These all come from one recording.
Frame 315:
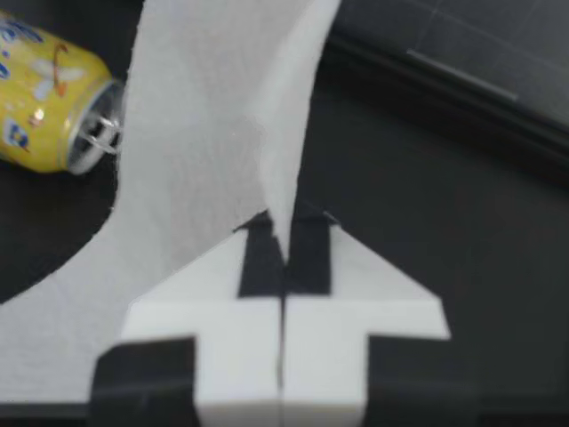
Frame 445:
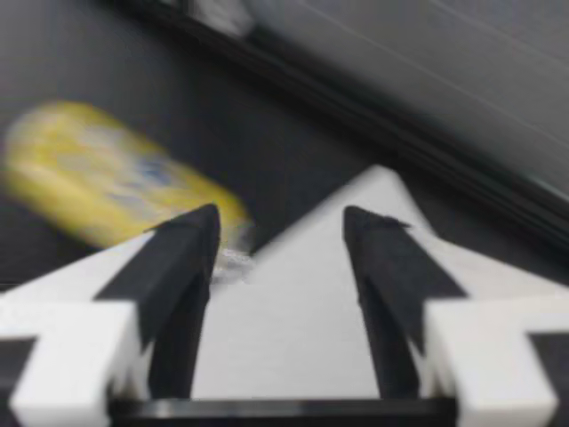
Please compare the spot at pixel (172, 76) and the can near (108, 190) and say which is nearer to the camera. can near (108, 190)
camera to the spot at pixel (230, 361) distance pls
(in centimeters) 31.8
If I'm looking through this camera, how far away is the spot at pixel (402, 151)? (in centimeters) 40.3
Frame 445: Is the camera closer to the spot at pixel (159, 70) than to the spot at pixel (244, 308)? No
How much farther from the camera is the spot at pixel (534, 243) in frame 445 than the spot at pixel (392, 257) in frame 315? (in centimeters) 5.4
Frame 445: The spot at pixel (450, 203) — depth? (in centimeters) 39.3
